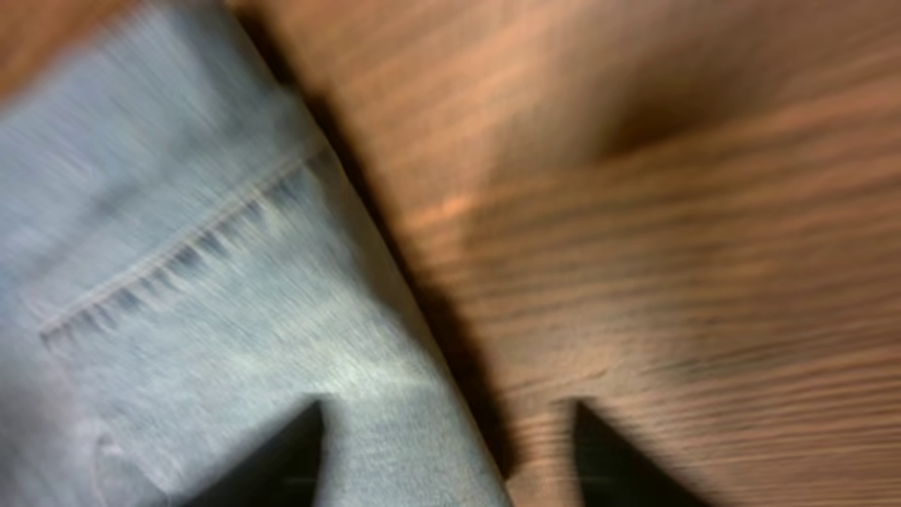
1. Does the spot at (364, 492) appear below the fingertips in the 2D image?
yes
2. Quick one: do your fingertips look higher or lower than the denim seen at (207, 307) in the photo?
lower
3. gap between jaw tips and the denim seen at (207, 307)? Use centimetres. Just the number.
11.7
